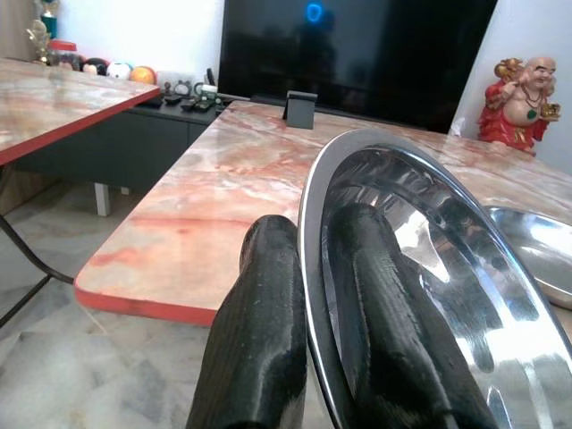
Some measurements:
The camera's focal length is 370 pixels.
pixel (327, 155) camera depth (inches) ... 4.2
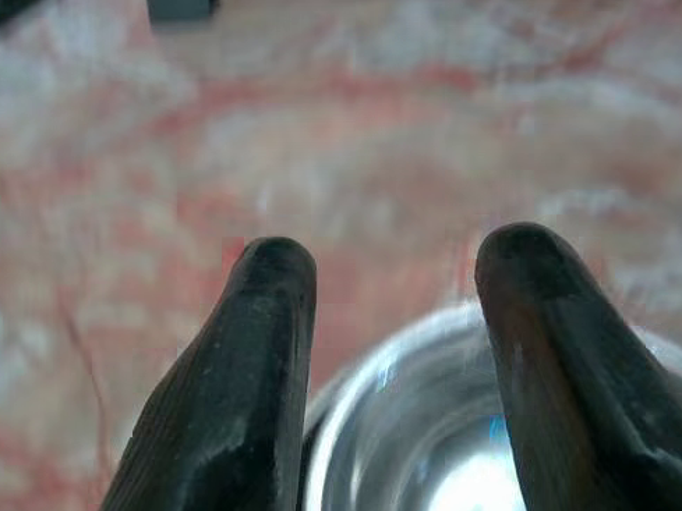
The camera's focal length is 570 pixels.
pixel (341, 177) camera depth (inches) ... 14.4
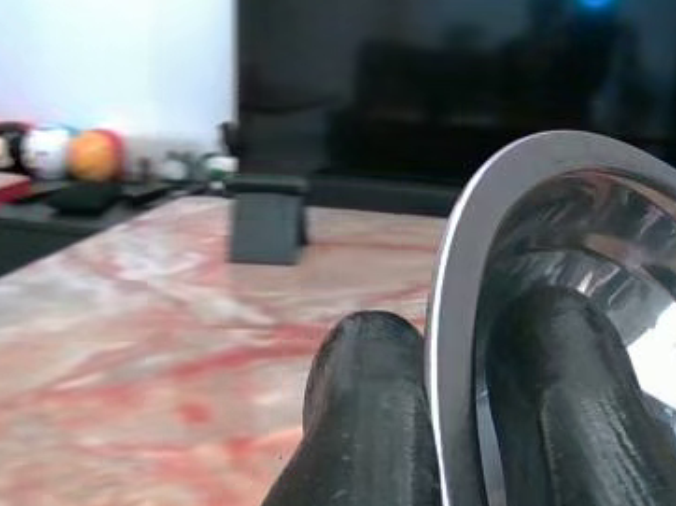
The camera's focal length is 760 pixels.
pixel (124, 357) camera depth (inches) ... 20.0
